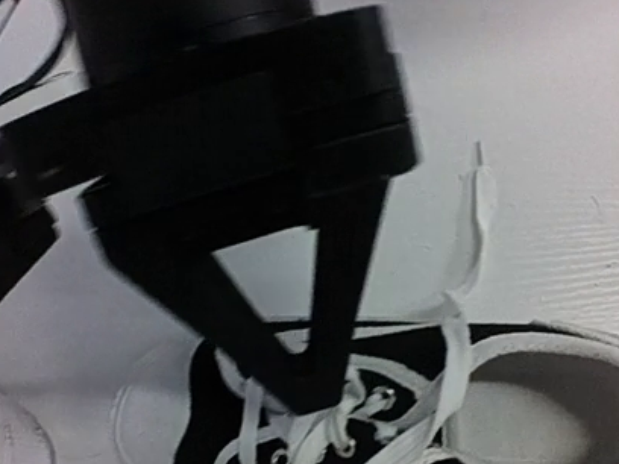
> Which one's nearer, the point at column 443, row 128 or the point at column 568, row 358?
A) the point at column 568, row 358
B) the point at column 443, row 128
A
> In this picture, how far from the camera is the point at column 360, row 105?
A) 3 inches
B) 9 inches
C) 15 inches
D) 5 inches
A
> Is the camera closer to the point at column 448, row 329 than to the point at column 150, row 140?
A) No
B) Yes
A
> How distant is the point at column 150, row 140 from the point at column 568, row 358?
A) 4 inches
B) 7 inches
B
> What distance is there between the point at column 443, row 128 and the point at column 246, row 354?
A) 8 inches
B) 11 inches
A
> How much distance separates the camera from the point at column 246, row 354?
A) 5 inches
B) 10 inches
A
